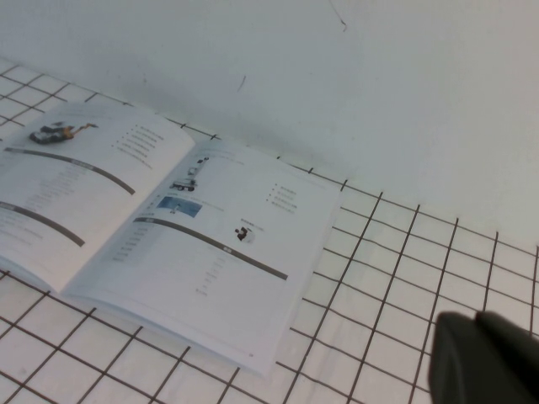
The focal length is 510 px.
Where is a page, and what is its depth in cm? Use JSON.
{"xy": [212, 263], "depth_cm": 52.6}
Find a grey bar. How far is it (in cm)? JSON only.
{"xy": [171, 225], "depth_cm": 55.4}
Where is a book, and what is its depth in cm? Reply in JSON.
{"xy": [191, 239], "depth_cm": 54.3}
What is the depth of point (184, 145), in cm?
68.4
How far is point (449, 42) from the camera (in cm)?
51.2
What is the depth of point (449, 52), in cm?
51.9
